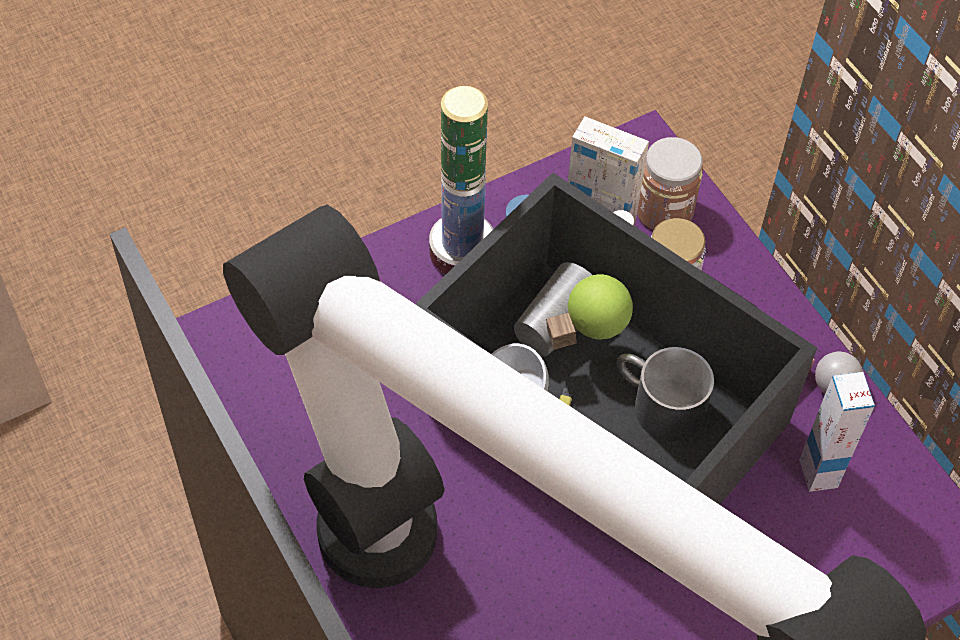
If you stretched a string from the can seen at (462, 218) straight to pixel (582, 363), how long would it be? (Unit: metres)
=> 0.23
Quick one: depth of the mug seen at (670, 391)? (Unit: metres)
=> 1.97
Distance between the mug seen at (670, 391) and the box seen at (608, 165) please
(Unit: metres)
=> 0.29
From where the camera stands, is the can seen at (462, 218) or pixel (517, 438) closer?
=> pixel (517, 438)
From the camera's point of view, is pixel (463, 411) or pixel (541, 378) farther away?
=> pixel (541, 378)
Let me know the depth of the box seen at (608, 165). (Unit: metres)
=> 1.97
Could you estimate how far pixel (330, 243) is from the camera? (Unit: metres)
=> 1.53
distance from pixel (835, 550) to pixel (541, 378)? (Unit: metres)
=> 0.40
